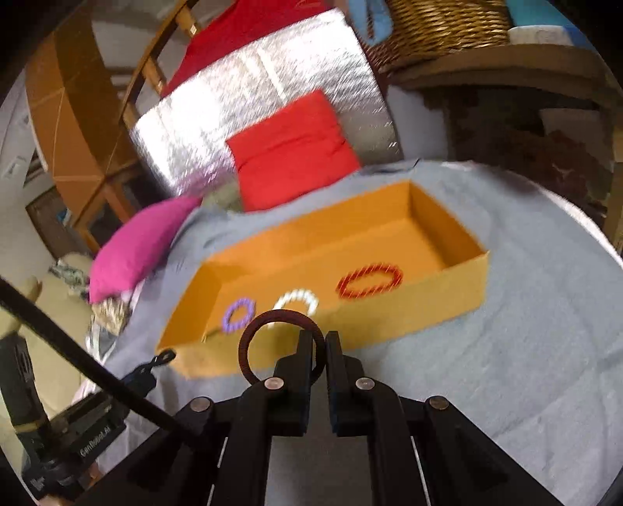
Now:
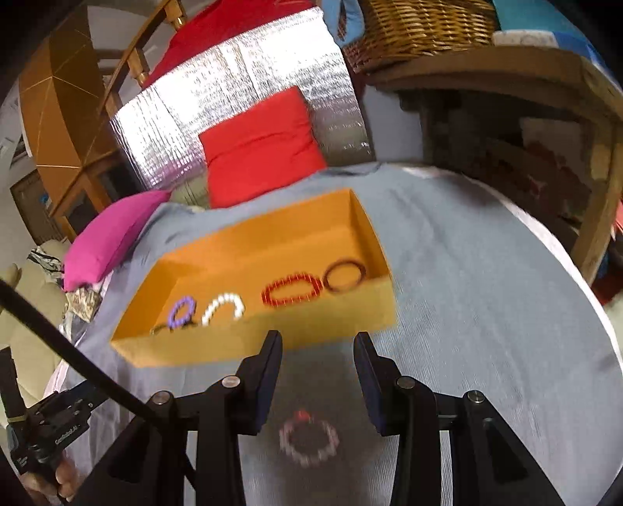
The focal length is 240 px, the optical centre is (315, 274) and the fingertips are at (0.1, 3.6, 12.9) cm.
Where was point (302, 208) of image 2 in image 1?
[360, 202]
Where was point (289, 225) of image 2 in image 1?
[347, 220]
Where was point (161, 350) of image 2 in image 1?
[218, 357]
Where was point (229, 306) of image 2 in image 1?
[300, 302]
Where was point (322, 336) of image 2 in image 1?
[414, 323]
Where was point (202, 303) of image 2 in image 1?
[264, 302]
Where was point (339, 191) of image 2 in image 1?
[397, 182]
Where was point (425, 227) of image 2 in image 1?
[483, 213]
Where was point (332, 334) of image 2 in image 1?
[425, 321]
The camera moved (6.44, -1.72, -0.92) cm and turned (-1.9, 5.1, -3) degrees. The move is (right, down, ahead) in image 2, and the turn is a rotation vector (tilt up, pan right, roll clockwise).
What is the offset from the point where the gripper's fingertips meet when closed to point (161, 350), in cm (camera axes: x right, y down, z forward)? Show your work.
In image 1: (218, 357)
Lens distortion: too large to triangulate
Estimated depth ≈ 22.6 cm
Right of the camera ≈ -17.9 cm
Down from the camera ≈ 8.9 cm
Offset = (right, down, depth) − fingertips = (-17.9, 8.9, 22.6) − (0.1, 3.6, 12.9) = (-18.0, 5.3, 9.7) cm
Between the fingers? no
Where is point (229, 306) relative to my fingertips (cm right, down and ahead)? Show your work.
In image 1: (300, 302)
Lens distortion: too large to triangulate
Estimated depth ≈ 29.2 cm
Right of the camera ≈ -11.1 cm
Down from the camera ≈ 4.1 cm
Offset = (right, down, depth) − fingertips = (-11.1, 4.1, 29.2) − (0.1, 3.6, 12.9) = (-11.2, 0.5, 16.3) cm
Between the fingers? no
